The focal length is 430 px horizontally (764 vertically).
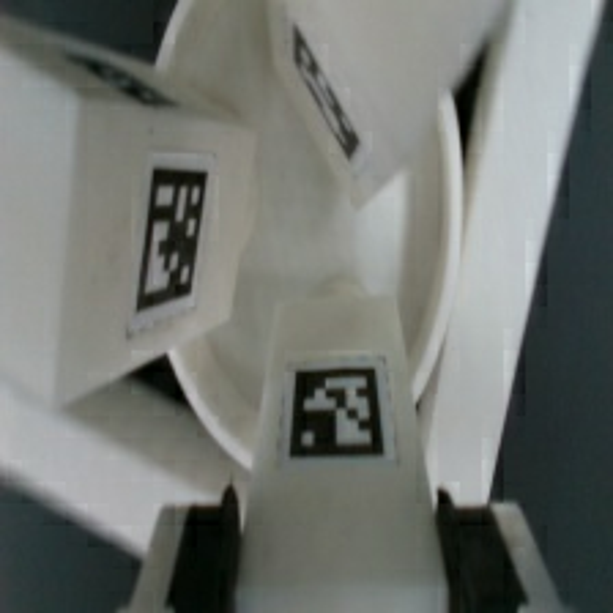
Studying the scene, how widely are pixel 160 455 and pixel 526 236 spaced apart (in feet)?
0.446

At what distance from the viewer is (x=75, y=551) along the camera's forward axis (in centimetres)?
20.4

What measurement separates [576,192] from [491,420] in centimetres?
5.6

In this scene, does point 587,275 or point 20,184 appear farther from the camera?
point 587,275

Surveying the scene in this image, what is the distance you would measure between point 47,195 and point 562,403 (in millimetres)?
167

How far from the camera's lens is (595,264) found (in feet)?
0.505

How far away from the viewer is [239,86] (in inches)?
6.12

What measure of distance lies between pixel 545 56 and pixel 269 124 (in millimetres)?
90

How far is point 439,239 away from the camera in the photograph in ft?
0.463

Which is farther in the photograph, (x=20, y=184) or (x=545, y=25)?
(x=545, y=25)

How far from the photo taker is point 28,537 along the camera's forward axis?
0.207 metres

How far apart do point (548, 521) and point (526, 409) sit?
2.7cm

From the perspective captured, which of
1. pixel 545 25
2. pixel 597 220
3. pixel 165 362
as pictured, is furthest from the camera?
pixel 165 362

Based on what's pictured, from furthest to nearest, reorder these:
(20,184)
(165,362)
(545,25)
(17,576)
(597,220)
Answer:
1. (17,576)
2. (165,362)
3. (597,220)
4. (545,25)
5. (20,184)

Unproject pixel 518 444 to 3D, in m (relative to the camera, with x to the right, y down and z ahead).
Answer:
(0.079, 0.031, 0.166)

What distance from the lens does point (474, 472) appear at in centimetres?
14.6

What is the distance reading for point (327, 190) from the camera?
0.159 metres

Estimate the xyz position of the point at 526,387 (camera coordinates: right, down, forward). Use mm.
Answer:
(81, 18, 163)

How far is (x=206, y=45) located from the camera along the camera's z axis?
0.148 m

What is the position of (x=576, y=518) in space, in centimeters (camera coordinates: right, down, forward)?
(10.2, 4.7, 16.6)

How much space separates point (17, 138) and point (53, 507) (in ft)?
0.500

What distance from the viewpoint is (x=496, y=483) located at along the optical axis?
0.169m
